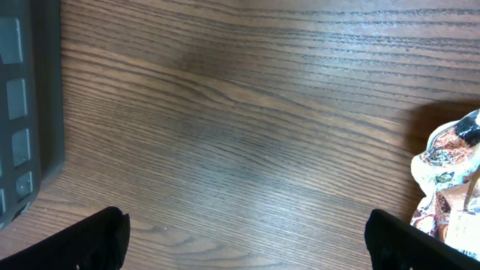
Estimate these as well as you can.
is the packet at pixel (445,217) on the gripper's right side yes
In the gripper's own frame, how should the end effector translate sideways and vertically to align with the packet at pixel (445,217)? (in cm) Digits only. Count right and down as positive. 15.0, 5.9
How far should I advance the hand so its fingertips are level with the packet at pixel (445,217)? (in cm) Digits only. 6.1
